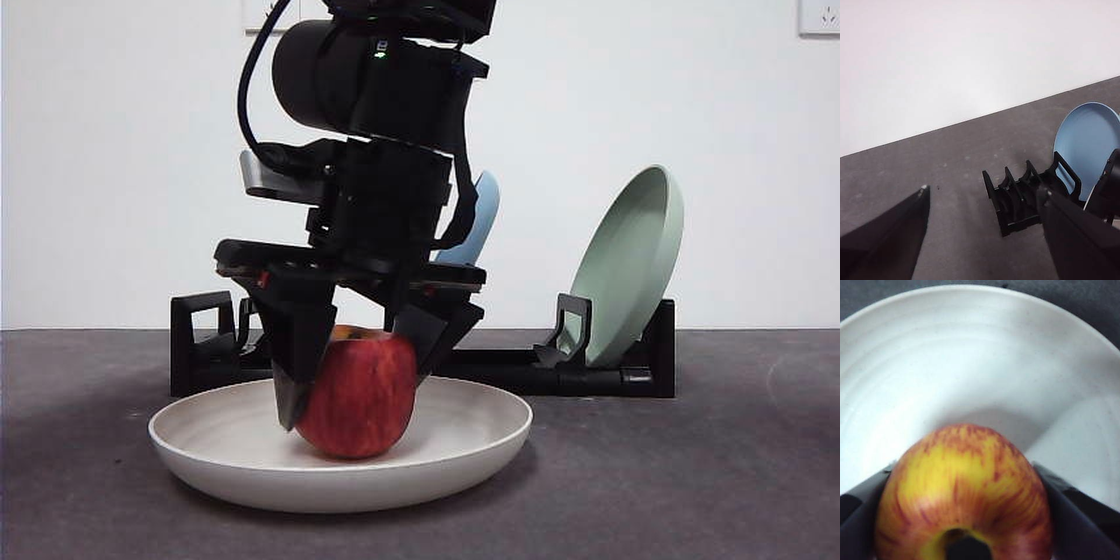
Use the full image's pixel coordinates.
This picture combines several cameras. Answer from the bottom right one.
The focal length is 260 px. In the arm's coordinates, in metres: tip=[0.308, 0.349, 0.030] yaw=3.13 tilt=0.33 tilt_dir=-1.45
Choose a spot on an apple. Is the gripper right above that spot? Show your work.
Apple: at (963, 514)
Where the gripper would land: (964, 470)
Error right in the picture ≈ 0.002 m
Error up in the picture ≈ 0.000 m
Picture right, in the arm's axes = (cos(yaw), sin(yaw)) = (cos(3.13), sin(3.13)) = (-1.000, 0.012)
Picture up, in the arm's axes = (-sin(yaw), cos(yaw)) = (-0.012, -1.000)
Move = error right · picture right + error up · picture up = 0.002 · (-1.000, 0.012) + 0.000 · (-0.012, -1.000) = (-0.002, 0.000) m
Goal = tip + move = (0.308, 0.349) + (-0.002, 0.000) = (0.306, 0.349) m
Length of the move = √((-0.002)² + 0.000²) = 0.002 m
Lined up (within 0.02 m)? 0.002 < 0.02, so yes
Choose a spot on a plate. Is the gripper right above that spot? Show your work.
Plate: at (891, 367)
Where the gripper would land: (964, 470)
Error right in the picture ≈ -0.038 m
Error up in the picture ≈ 0.051 m
Picture right, in the arm's axes = (cos(yaw), sin(yaw)) = (cos(3.13), sin(3.13)) = (-1.000, 0.012)
Picture up, in the arm's axes = (-sin(yaw), cos(yaw)) = (-0.012, -1.000)
Move = error right · picture right + error up · picture up = -0.038 · (-1.000, 0.012) + 0.051 · (-0.012, -1.000) = (0.037, -0.051) m
Goal = tip + move = (0.308, 0.349) + (0.037, -0.051) = (0.345, 0.298) m
Length of the move = √(0.037² + (-0.051)²) = 0.063 m
Lined up (within 0.02 m)? 0.063 ≥ 0.02, so no
